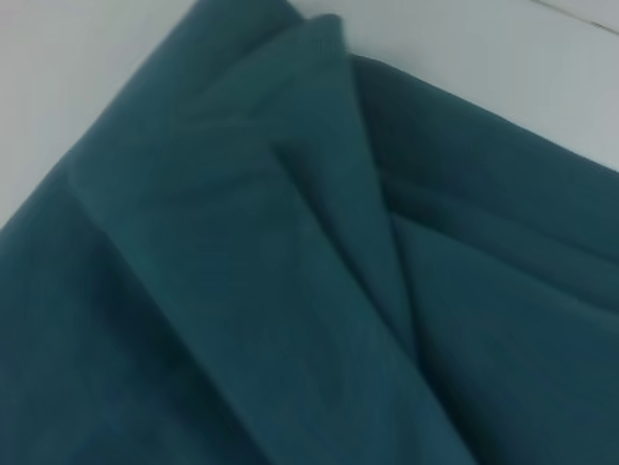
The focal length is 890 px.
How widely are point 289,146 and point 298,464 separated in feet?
0.358

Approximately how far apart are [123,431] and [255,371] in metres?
0.043

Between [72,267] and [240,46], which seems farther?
[240,46]

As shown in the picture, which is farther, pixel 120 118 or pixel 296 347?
pixel 120 118

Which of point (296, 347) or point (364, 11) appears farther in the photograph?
point (364, 11)

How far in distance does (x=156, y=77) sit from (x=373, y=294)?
4.86 inches

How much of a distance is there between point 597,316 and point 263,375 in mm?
102

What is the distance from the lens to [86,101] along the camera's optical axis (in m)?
0.337

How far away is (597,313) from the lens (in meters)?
0.270

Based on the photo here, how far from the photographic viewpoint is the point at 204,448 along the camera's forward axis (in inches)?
10.29

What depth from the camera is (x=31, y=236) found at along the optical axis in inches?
11.90

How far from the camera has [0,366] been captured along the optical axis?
0.916 feet

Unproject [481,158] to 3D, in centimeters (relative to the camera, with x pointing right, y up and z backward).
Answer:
(5.9, 2.5, -30.5)

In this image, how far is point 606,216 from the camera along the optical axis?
0.289m

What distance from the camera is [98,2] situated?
365 mm

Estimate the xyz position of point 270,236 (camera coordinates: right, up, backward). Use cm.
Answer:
(-1.3, -0.1, -29.2)

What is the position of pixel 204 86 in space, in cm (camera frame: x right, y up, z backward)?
(-3.9, 5.4, -33.1)

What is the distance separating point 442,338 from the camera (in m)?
0.272

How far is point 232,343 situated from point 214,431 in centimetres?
2.7

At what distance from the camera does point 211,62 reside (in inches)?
13.33

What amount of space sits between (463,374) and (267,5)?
0.170m
